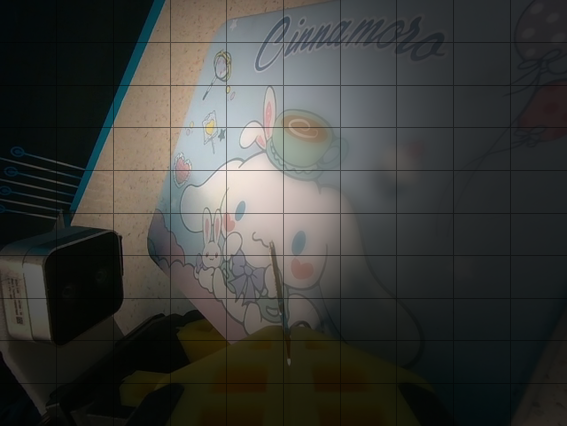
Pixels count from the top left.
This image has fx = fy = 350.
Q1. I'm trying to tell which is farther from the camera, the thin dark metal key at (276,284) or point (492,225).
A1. The thin dark metal key at (276,284) is further away.

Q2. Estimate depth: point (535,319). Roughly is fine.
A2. Maybe 7 centimetres.

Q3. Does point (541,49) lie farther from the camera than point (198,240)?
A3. No.

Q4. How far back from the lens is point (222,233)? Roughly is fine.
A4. Maybe 14 centimetres.

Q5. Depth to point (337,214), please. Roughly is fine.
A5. That's 10 centimetres.

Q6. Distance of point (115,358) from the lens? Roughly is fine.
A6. 16 centimetres from the camera.

